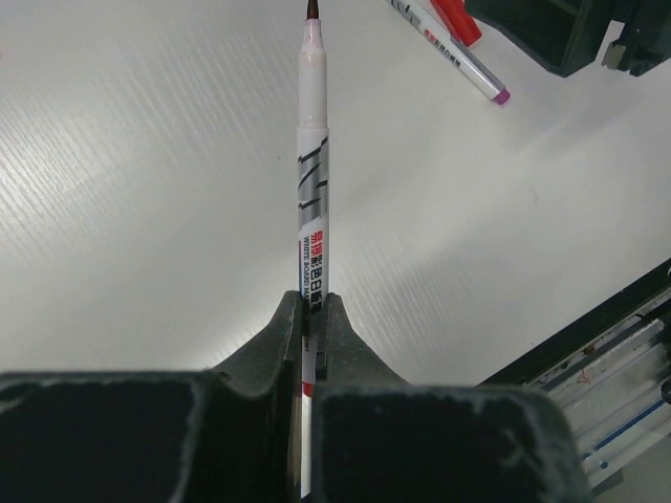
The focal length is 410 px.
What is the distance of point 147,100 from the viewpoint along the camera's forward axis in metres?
0.218

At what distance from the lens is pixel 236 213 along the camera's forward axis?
0.234 m

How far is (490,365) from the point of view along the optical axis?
0.281m

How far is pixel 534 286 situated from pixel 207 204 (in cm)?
22.1

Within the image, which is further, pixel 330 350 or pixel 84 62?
pixel 84 62

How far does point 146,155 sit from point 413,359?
202 millimetres

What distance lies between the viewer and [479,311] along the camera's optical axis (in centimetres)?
27.4

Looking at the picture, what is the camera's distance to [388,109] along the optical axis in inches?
9.67

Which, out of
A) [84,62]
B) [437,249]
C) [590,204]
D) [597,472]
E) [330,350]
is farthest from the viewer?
[597,472]

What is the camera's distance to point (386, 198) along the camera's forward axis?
25.2 cm

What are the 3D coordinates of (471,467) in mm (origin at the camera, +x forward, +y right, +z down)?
(30, 10, 16)

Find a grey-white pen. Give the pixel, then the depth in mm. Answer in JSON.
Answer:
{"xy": [312, 178], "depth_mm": 129}

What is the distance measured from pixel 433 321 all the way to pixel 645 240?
17.3 cm

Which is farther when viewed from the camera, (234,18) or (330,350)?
(234,18)

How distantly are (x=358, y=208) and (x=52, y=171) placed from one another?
16.7 centimetres

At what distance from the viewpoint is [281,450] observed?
0.200ft

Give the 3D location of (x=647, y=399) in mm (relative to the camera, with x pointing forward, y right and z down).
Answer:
(312, 241, 112)

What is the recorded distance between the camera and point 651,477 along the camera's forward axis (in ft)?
1.025
